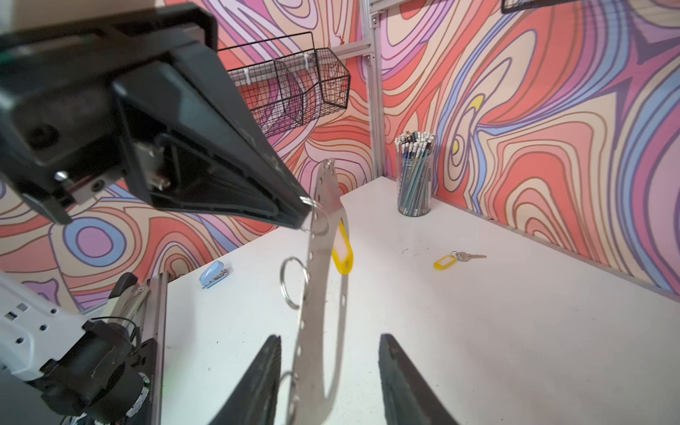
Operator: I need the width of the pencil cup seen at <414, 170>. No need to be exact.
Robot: 8 centimetres
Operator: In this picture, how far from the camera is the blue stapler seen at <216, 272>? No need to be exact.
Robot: 55 centimetres
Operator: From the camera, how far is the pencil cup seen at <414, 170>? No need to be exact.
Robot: 56 centimetres
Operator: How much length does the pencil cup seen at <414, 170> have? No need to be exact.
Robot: 14 centimetres
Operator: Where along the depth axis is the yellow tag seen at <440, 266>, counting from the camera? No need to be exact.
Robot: 47 centimetres
